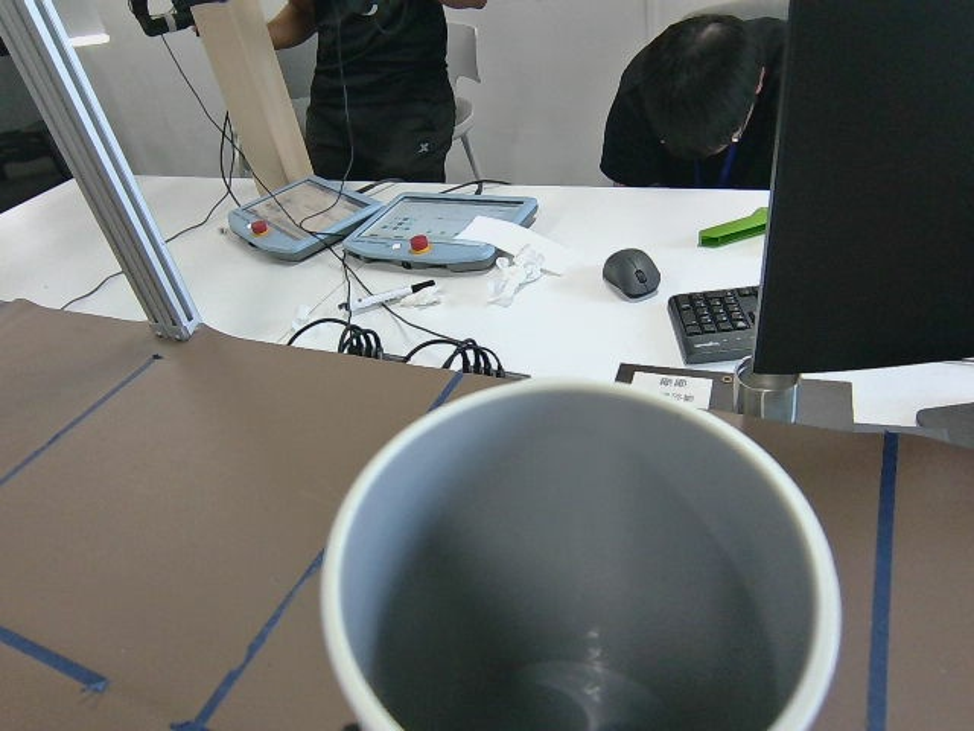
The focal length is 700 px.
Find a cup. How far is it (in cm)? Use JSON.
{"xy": [566, 555], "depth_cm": 15.8}
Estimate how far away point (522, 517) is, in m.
0.154
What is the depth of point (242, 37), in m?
1.347
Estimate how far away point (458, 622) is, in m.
0.155
